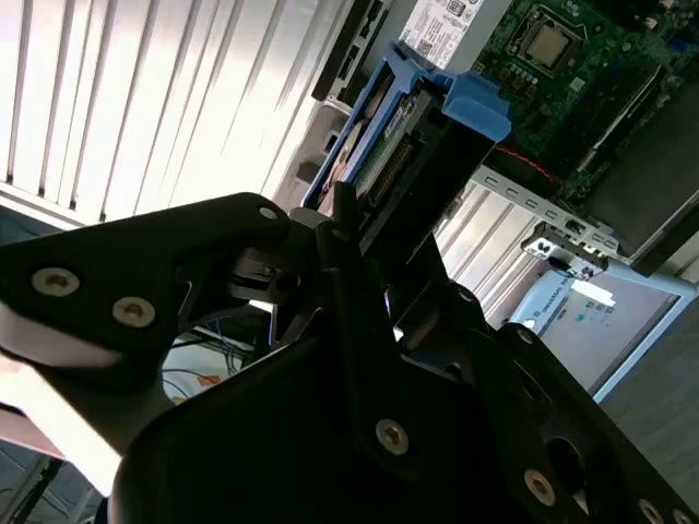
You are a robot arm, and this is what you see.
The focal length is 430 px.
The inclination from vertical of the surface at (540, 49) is 86°.
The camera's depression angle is 59°.
